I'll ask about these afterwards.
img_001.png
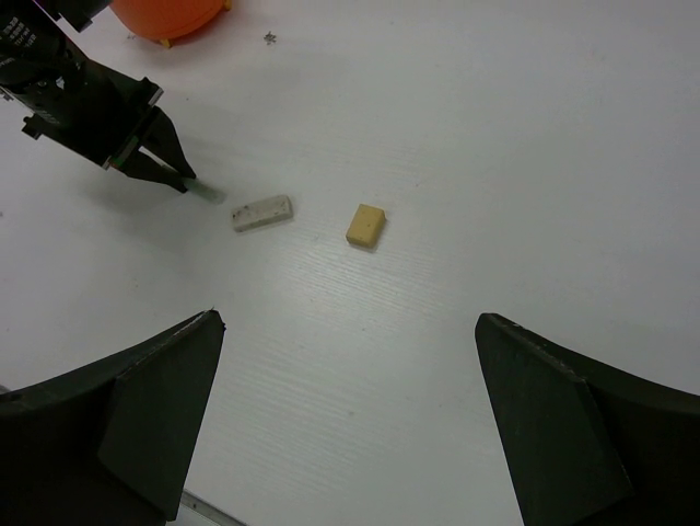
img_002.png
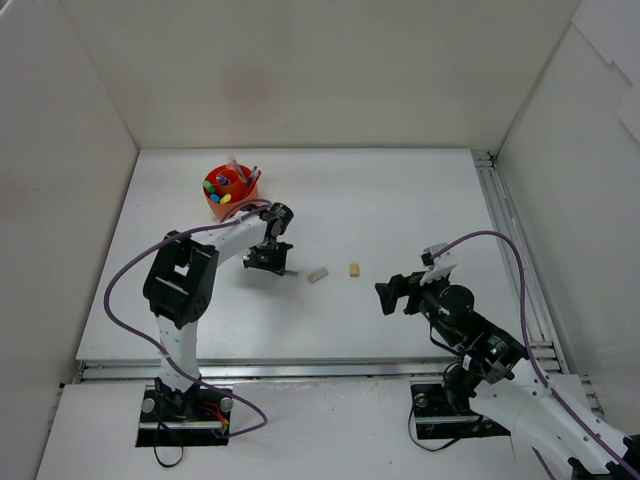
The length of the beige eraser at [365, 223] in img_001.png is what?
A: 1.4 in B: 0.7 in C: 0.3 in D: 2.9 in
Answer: A
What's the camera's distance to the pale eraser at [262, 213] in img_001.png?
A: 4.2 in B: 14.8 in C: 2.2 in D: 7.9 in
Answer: B
